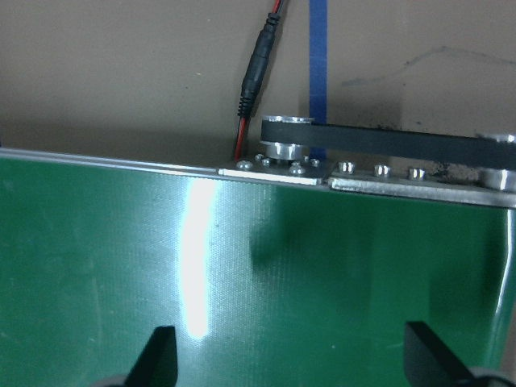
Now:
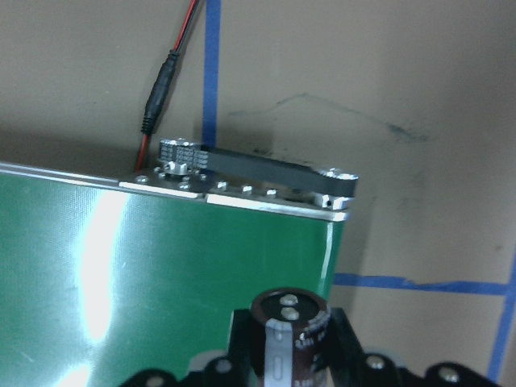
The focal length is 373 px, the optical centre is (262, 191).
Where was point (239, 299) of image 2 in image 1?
[375, 320]
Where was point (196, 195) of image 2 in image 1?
[314, 181]
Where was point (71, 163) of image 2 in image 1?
[163, 158]
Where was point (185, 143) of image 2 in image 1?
[294, 119]
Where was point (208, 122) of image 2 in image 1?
[316, 98]
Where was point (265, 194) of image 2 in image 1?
[409, 176]
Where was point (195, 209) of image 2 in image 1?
[314, 199]
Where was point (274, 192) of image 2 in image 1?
[422, 173]
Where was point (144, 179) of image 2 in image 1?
[247, 165]
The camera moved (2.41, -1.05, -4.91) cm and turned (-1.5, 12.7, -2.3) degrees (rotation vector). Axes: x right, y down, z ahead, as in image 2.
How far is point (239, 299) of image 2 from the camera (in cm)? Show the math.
Match in image 1: (375, 320)
Lens distortion: small
With the camera's turn undone = (375, 320) rotated by (1.5, -12.7, 2.3) degrees = (284, 307)
Parallax in x = 284 − 239 = 45 px
Pixels from centre = 284 − 262 = 22 px
Depth = (focal length × move right − pixels from centre × move ahead) ÷ parallax = (373 × 2.41 − 22 × (-4.91)) ÷ 45 = (898.93 − (-108.02)) ÷ 45 = 1006.95 ÷ 45 = 22.4 cm
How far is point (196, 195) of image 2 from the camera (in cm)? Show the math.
Match in image 1: (314, 181)
Lens distortion: small
With the camera's turn undone = (314, 181) rotated by (1.5, -12.7, 2.3) degrees = (231, 172)
Parallax in x = 231 − 196 = 35 px
Pixels from centre = 231 − 262 = -31 px
Depth = (focal length × move right − pixels from centre × move ahead) ÷ parallax = (373 × 2.41 − (-31) × (-4.91)) ÷ 35 = (898.93 − 152.21) ÷ 35 = 746.72 ÷ 35 = 21.3 cm
